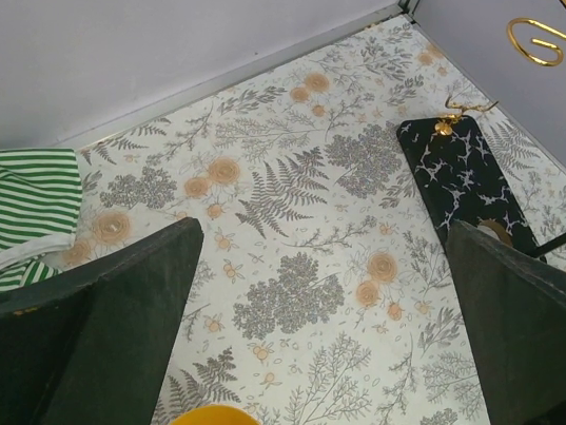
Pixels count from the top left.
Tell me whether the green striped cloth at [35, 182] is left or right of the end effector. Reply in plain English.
Relative to my fingers, the green striped cloth at [35, 182] is on my left.
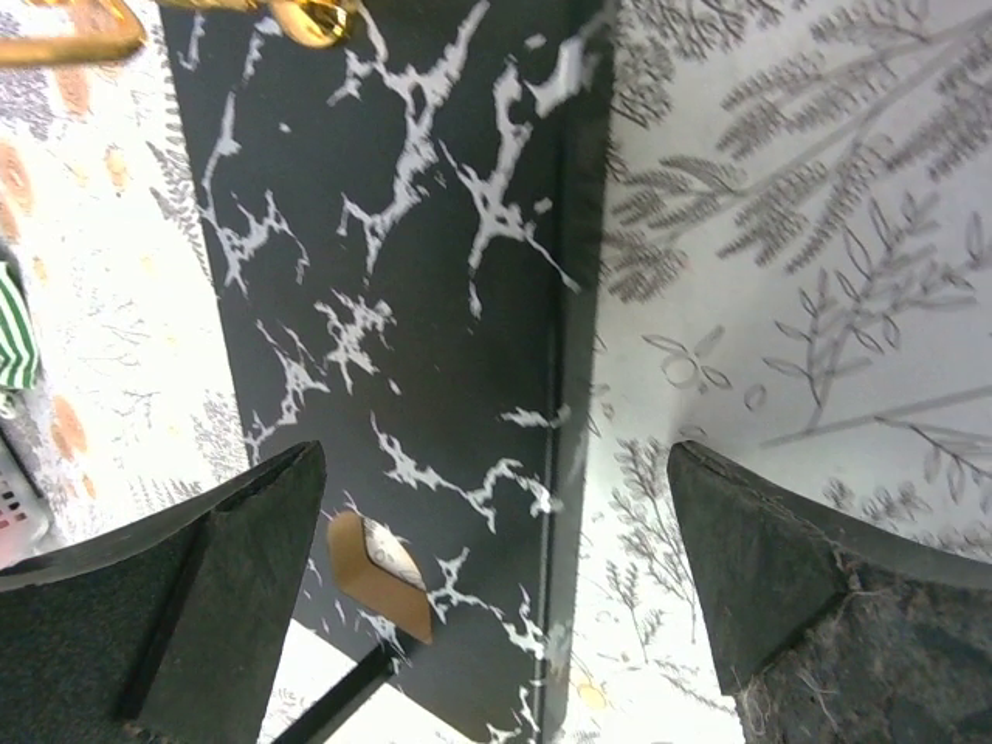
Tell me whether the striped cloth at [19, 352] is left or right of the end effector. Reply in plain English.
Relative to my fingers, the striped cloth at [19, 352] is on my left.
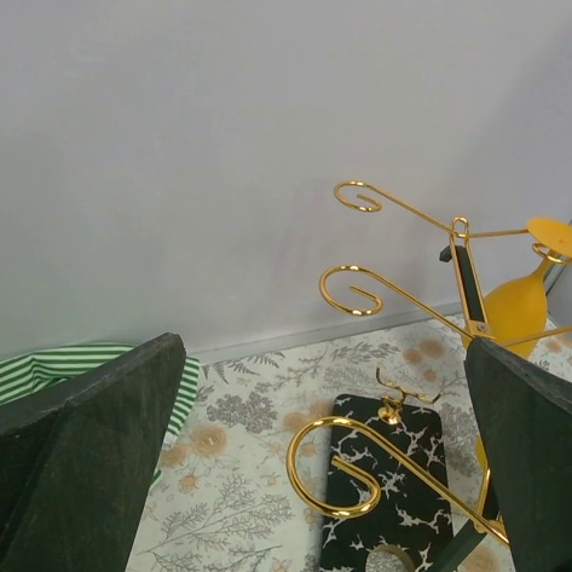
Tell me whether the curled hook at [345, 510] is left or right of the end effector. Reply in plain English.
Relative to my fingers, the curled hook at [345, 510] is on my right.
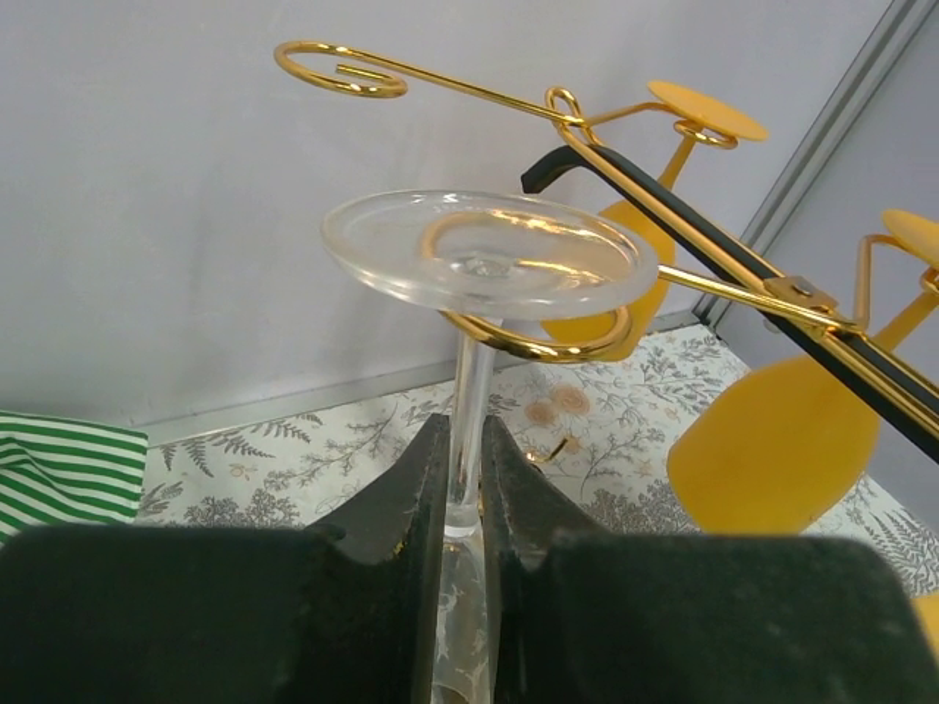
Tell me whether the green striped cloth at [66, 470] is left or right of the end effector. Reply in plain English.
Relative to my fingers, the green striped cloth at [66, 470] is on my left.
